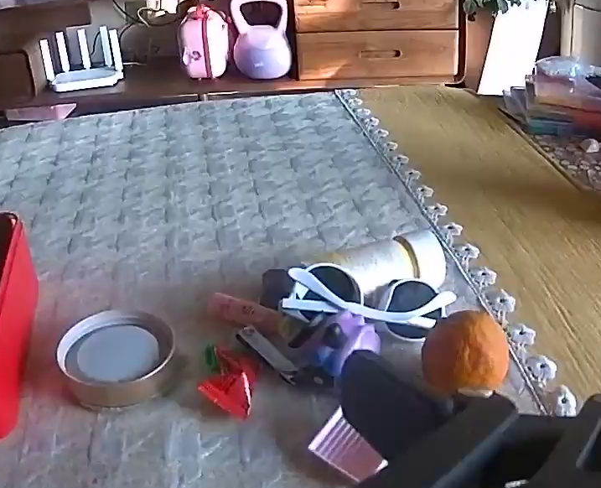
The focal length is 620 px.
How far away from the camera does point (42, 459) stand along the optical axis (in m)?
0.326

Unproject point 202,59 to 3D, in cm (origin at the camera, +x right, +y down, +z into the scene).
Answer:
(-28.3, -55.5, 180.9)

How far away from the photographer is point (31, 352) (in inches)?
15.88

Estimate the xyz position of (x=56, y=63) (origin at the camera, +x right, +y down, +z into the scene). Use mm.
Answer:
(-795, -605, 1904)

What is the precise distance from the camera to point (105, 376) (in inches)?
14.40

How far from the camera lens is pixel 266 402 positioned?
37.1 cm

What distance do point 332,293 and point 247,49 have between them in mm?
1555

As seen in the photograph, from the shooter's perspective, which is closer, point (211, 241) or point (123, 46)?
point (211, 241)

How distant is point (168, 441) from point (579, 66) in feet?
2.194

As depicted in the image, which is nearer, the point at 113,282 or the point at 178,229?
the point at 113,282

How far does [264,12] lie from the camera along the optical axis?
1.789 m

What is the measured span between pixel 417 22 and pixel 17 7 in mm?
1250

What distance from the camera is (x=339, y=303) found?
0.383 m

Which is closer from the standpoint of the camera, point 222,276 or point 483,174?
point 222,276

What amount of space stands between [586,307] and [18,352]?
1.338ft

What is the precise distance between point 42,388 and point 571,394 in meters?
0.341

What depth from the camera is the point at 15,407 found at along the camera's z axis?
1.145 feet

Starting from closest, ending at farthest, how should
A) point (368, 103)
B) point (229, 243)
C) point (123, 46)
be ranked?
point (229, 243) < point (368, 103) < point (123, 46)

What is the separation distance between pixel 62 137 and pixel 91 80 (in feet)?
4.317

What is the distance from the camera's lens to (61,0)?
174.2cm

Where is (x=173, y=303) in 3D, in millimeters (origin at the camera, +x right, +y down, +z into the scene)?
(-92, 44, 453)

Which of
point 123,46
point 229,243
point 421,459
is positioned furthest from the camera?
point 123,46

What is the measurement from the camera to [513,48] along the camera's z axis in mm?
1824
